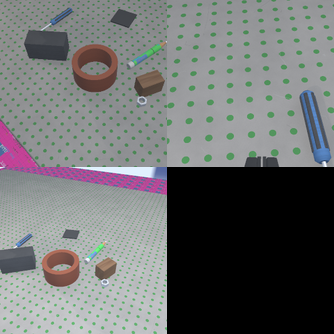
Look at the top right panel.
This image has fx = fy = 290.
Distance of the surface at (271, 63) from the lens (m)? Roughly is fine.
0.33
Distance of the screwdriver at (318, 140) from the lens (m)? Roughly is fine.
0.25
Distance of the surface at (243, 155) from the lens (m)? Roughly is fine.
0.27
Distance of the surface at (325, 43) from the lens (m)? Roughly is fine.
0.35
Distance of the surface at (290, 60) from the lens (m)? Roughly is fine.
0.33
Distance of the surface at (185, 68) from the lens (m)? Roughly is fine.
0.34
